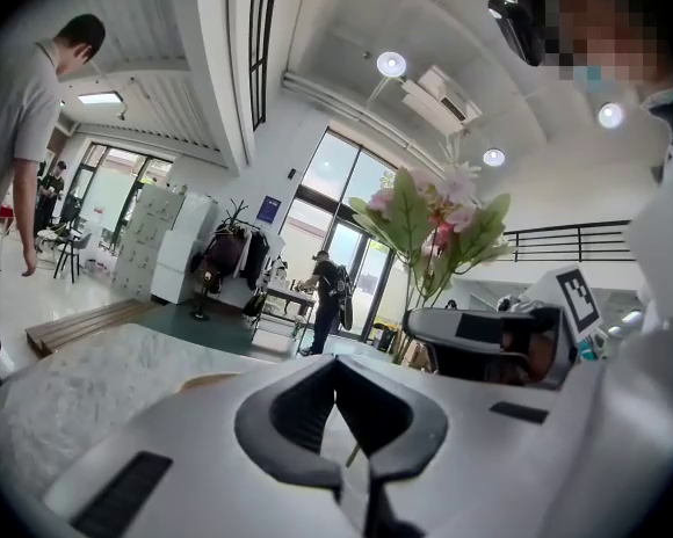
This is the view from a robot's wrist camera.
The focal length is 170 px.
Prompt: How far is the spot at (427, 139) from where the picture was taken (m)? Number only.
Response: 3.71

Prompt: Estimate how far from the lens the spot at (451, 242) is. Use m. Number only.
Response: 0.16

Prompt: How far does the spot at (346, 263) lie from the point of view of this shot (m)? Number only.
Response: 3.81

